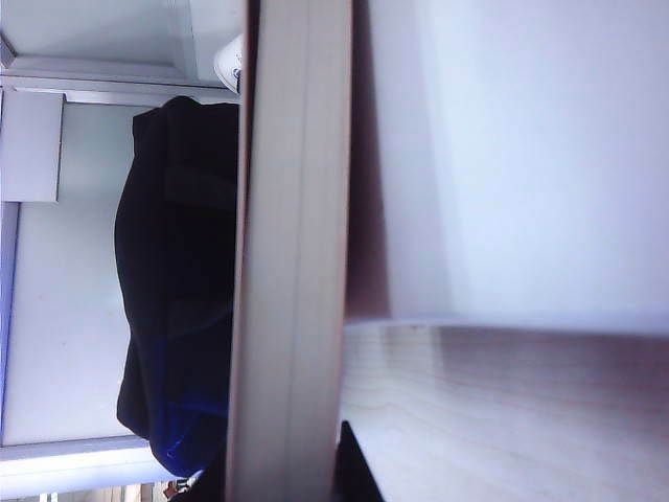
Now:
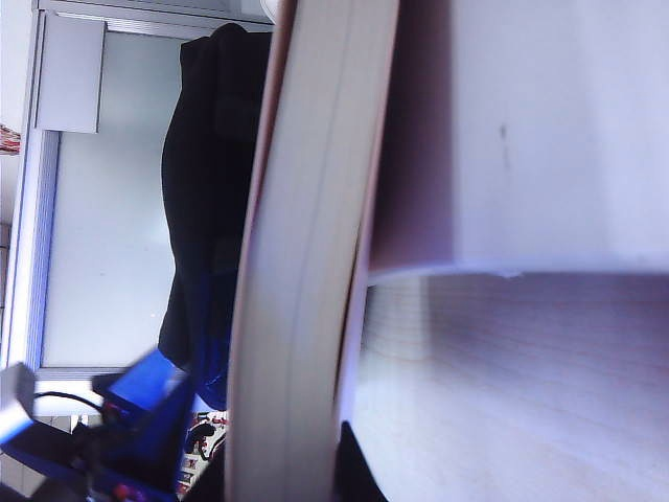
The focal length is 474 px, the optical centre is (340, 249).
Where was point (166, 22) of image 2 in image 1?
[124, 91]
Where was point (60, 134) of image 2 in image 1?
[19, 205]
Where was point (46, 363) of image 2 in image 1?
[7, 441]
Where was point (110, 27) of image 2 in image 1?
[69, 99]
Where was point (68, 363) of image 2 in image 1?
[29, 439]
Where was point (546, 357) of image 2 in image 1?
[479, 396]
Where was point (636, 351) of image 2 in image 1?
[546, 386]
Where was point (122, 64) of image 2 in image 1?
[81, 133]
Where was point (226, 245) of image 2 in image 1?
[181, 308]
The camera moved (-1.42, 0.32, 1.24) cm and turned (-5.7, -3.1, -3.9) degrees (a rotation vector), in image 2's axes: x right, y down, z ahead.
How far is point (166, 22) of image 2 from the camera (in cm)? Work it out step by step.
Same point in image 1: (124, 91)
Lens distortion: small
With the camera's turn undone = (124, 91) rotated by (5.7, 3.1, 3.9) degrees = (159, 27)
Parallax in x = 159 - 166 = -7 px, too small to triangulate
Estimated depth ≈ 76.6 cm
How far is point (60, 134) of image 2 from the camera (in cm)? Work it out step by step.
Same point in image 1: (19, 205)
Lens distortion: small
With the camera's turn undone = (19, 205) rotated by (5.7, 3.1, 3.9) degrees = (56, 139)
Parallax in y = 139 - 134 = 5 px, too small to triangulate
Estimated depth ≈ 73.8 cm
